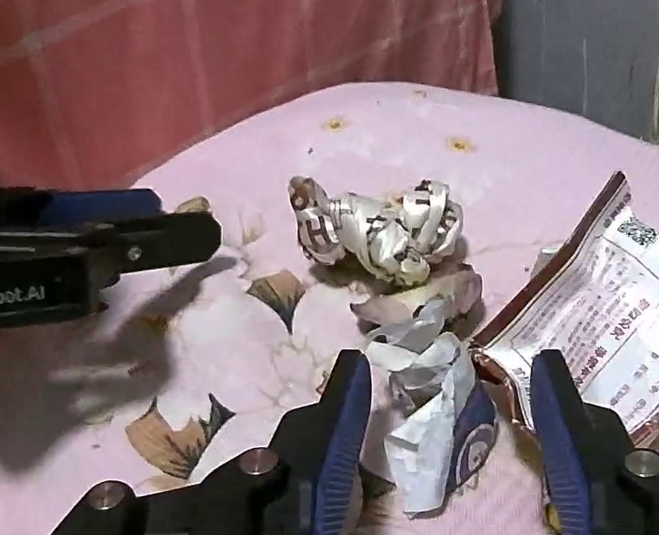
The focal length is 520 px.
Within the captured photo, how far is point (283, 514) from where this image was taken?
0.073 m

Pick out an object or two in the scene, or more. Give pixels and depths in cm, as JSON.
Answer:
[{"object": "torn snack packet", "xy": [618, 318], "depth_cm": 11.2}, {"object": "crumpled white paper", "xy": [428, 419], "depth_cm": 11.2}, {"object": "printed paper wad", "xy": [377, 229], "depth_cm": 17.5}]

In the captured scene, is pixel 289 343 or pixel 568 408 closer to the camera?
pixel 568 408

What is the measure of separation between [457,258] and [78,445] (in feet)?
0.505

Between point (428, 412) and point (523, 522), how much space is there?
0.038m

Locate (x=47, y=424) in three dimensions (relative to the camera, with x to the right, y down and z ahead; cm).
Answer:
(-10.3, 5.6, 15.9)

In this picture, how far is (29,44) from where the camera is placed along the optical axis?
0.750 feet

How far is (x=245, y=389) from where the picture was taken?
0.156 m

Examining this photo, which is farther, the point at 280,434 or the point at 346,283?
the point at 346,283

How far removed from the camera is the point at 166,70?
30.3 centimetres

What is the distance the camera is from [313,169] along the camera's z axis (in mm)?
251

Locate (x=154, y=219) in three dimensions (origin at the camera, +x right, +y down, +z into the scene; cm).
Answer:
(-6.3, -1.6, 17.7)

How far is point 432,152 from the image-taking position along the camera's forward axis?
24.3 centimetres

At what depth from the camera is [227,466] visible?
8.3 centimetres

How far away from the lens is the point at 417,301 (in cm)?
16.1

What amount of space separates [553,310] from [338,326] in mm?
78

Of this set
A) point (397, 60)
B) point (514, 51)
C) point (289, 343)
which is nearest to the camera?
point (289, 343)

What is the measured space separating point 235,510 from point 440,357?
0.213 feet
